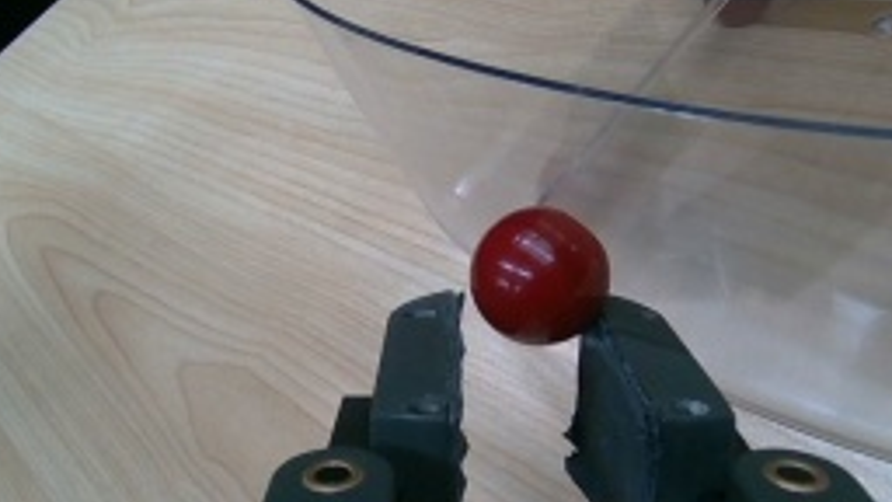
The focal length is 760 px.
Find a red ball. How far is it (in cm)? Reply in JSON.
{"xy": [538, 266], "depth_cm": 9.2}
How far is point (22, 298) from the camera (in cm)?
26.1
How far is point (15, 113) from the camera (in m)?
0.362
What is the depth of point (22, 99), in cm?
36.8
